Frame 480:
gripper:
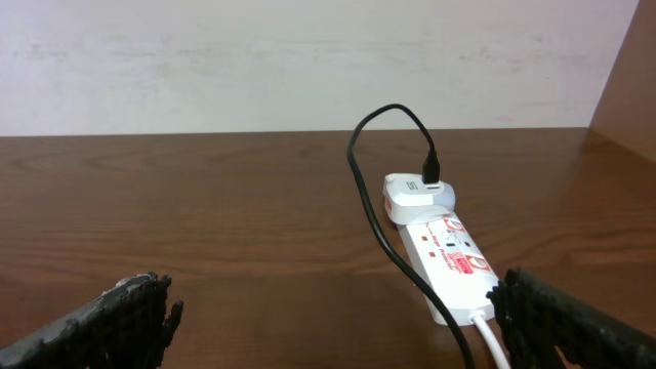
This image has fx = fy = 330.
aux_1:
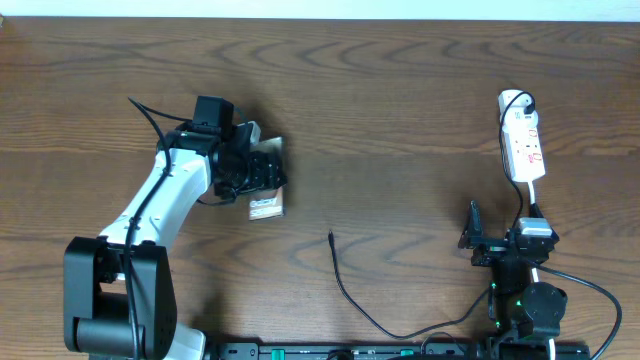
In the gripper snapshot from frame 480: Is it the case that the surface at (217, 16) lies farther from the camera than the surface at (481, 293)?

yes

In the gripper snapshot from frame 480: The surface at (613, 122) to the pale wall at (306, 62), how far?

about 55.4 cm

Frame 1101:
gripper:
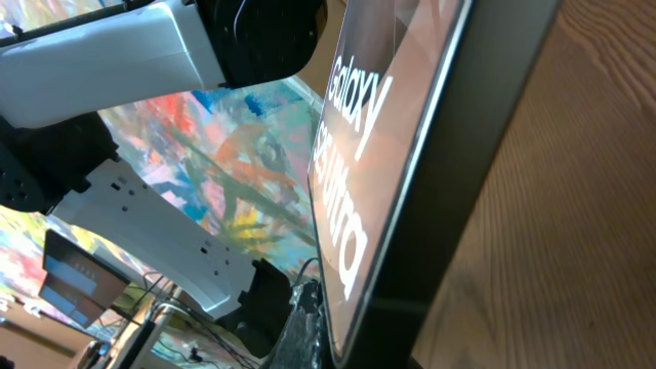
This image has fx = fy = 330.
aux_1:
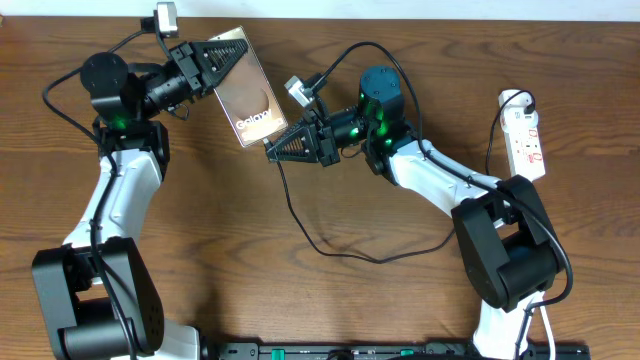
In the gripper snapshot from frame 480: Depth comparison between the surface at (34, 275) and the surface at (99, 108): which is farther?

the surface at (99, 108)

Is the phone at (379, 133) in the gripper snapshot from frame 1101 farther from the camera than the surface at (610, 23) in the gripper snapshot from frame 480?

no

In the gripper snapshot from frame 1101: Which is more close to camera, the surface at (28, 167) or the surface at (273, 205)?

the surface at (28, 167)

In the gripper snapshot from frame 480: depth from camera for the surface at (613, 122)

about 58.8 cm

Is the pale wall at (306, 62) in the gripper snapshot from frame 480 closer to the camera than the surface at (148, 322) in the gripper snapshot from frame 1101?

yes

